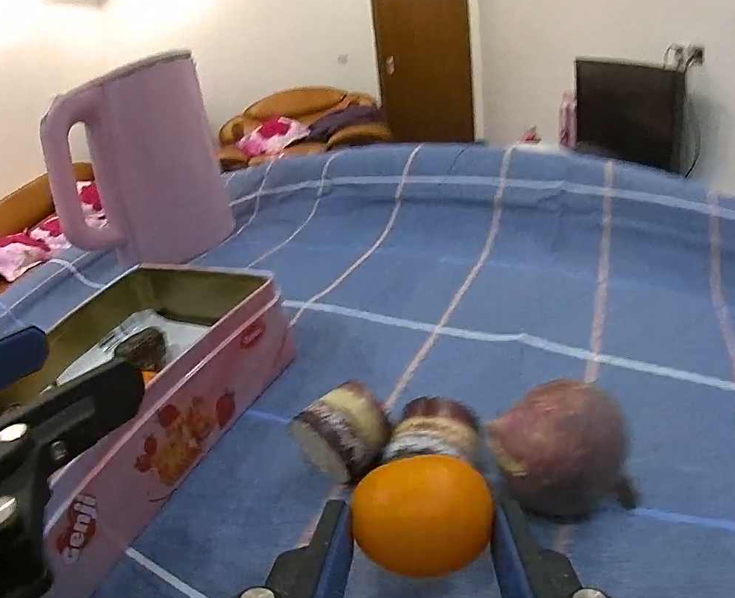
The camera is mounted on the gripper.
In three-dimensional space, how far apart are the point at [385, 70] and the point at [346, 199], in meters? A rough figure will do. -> That's roughly 4.07 meters.
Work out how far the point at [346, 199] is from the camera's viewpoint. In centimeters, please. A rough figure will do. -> About 43 centimeters.
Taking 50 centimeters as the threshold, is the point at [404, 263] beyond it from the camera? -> Nope
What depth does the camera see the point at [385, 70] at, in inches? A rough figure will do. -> The point at [385, 70] sits about 154 inches away.
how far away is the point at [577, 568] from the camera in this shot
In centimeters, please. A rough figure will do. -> 12 centimeters.
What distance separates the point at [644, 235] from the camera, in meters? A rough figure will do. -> Approximately 0.30 meters.
